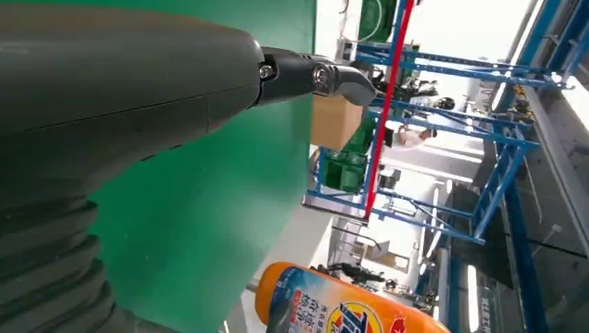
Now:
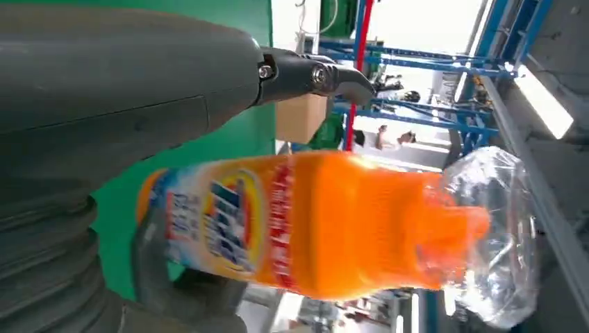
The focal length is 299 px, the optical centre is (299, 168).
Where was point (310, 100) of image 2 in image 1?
[346, 107]
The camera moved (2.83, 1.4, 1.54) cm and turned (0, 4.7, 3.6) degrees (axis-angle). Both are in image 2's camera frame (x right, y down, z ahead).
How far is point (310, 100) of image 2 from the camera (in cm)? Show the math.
Same point in image 1: (346, 107)
Lens distortion: small
Corrected for the turn = (346, 107) rotated by (0, -4.7, -3.6) degrees = (317, 106)
Shift in x = 317 - 310 = 7 px, too small to triangulate
Depth by eye ≈ 90.6 cm
